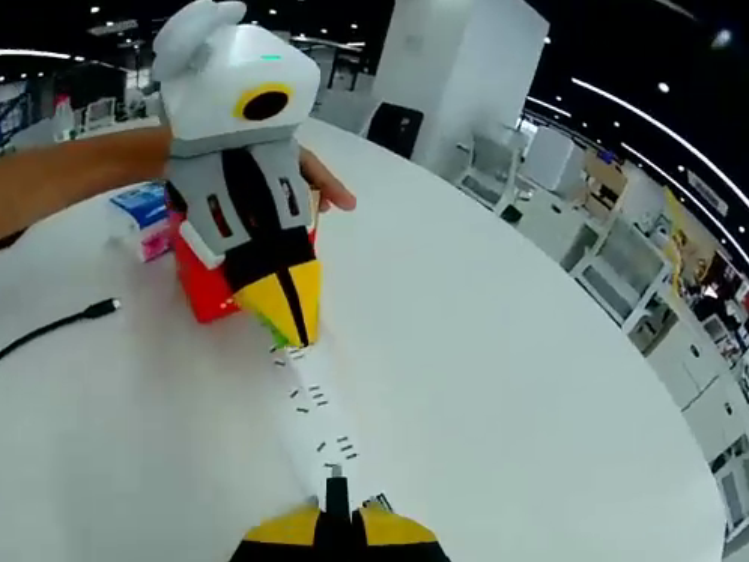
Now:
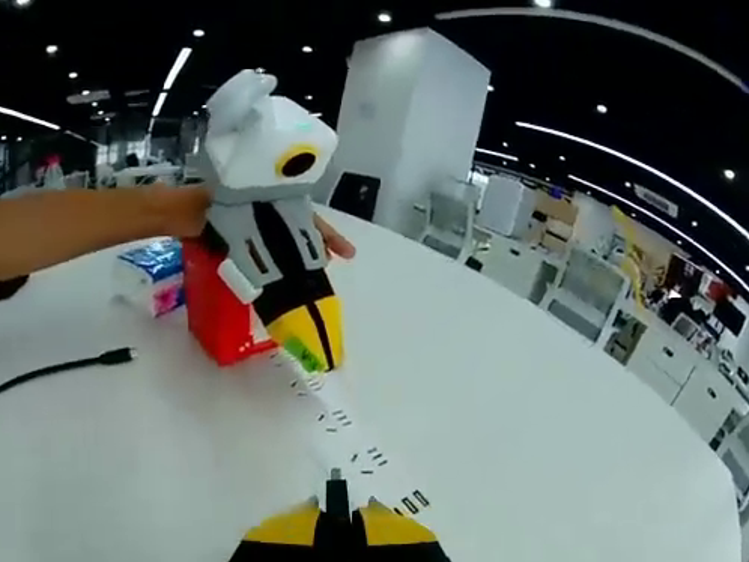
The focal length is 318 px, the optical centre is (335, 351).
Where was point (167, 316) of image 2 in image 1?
[157, 261]
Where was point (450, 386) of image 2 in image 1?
[451, 366]
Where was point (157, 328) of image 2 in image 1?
[145, 277]
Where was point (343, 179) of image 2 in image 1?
[381, 110]
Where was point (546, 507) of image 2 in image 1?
[521, 528]
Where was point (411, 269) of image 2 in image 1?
[438, 216]
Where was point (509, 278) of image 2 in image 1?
[546, 236]
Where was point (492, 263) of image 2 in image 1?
[532, 215]
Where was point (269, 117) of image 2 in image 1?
[226, 52]
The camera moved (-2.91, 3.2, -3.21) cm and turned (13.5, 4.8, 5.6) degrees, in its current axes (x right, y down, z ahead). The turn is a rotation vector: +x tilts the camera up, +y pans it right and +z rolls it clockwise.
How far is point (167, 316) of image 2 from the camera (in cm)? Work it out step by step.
In image 1: (157, 261)
Lens distortion: too large to triangulate
Depth by eye ≈ 31.1 cm
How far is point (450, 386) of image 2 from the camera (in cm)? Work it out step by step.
In image 1: (451, 366)
Lens distortion: small
With the camera's turn undone = (451, 366) rotated by (-13.5, -4.8, -5.6) degrees = (430, 431)
Parallax in y = 431 - 386 = 45 px
Pixels from centre = 431 - 351 = 80 px
Depth = (focal length · move down - pixels from centre · move ahead) / parallax = (318 · 3.2 - 80 · (-3.21)) / 45 = (1017.6 - (-256.8)) / 45 = 1274.4 / 45 = 28.3 cm
